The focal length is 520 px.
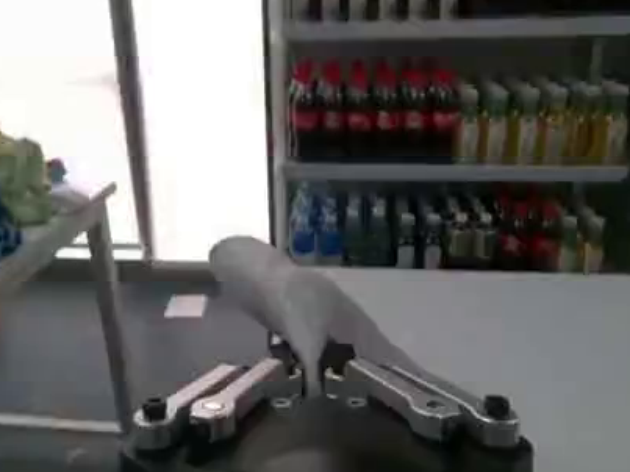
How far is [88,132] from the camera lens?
2.081 m

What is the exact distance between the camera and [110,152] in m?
2.111

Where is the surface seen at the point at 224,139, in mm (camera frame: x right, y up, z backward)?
(-372, 391, -2074)

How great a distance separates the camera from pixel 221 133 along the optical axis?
2.064 meters

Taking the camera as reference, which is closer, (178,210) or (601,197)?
(601,197)

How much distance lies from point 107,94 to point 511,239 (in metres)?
1.599

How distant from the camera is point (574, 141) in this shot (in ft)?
4.463

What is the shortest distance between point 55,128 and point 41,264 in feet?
4.951

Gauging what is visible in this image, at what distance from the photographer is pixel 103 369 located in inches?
68.34

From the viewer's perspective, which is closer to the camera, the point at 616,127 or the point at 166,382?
the point at 616,127

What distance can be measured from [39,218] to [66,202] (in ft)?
0.194

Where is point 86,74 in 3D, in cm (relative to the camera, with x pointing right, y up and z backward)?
(-91.7, 64.9, -199.1)

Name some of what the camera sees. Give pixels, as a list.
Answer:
- grey shirt (280, 283)

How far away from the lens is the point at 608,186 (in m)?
1.472

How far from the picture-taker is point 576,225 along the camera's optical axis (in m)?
1.427

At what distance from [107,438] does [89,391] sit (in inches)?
11.35

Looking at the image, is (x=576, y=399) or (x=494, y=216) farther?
(x=494, y=216)

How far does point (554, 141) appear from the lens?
4.446 ft
